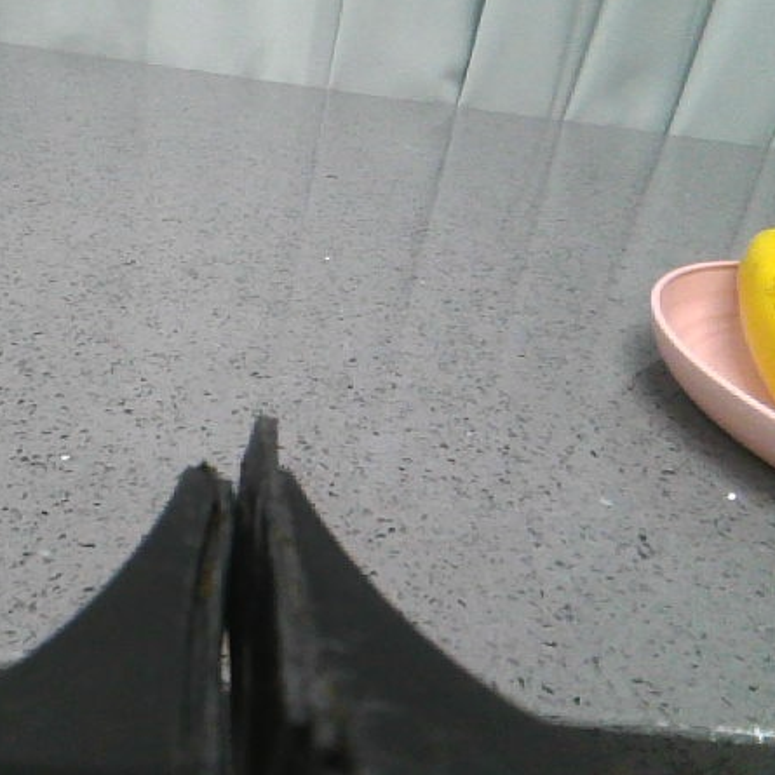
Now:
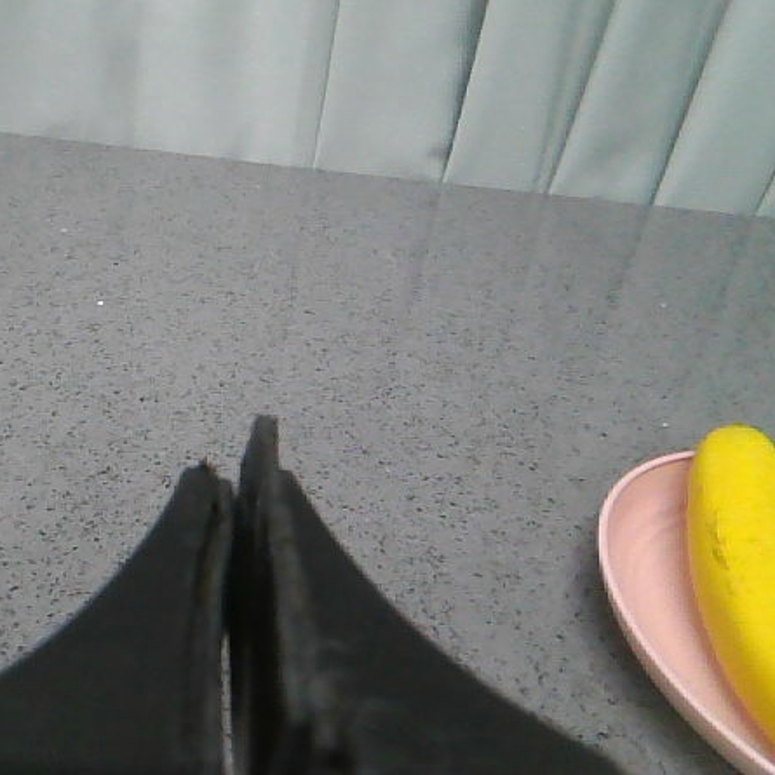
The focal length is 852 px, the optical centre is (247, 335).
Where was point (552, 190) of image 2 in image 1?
[568, 116]
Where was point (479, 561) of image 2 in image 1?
[523, 347]
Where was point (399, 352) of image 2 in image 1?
[425, 208]
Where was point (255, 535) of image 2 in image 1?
on the gripper
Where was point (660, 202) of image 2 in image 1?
[676, 130]
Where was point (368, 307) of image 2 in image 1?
[391, 177]
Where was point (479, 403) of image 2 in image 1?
[511, 244]
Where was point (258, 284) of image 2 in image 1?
[278, 155]
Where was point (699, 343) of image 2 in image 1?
[727, 222]
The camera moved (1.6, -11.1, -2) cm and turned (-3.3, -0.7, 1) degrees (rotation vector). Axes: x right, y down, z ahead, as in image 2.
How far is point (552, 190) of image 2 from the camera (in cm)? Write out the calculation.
Same point in image 1: (568, 116)
Lens distortion: small
Without the rotation = (568, 116) rotated by (3.3, 0.7, -1) degrees = (581, 56)
Disparity in y = 56 - 190 = -134 px
Pixels from centre = 56 - 335 = -279 px
Depth = (focal length * move down - pixels from centre * move ahead) / disparity = (852 * (-11.1) - (-279) * (-2)) / (-134) = (-9457.2 - 558) / (-134) = -10015.2 / (-134) = 74.7 cm
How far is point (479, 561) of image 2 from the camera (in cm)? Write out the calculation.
Same point in image 1: (523, 347)
Lens distortion: small
Without the rotation = (523, 347) rotated by (3.3, 0.7, -1) degrees = (535, 293)
Disparity in y = 293 - 561 = -268 px
Pixels from centre = 293 - 335 = -42 px
Depth = (focal length * move down - pixels from centre * move ahead) / disparity = (852 * (-11.1) - (-42) * (-2)) / (-268) = (-9457.2 - 84) / (-268) = -9541.2 / (-268) = 35.6 cm
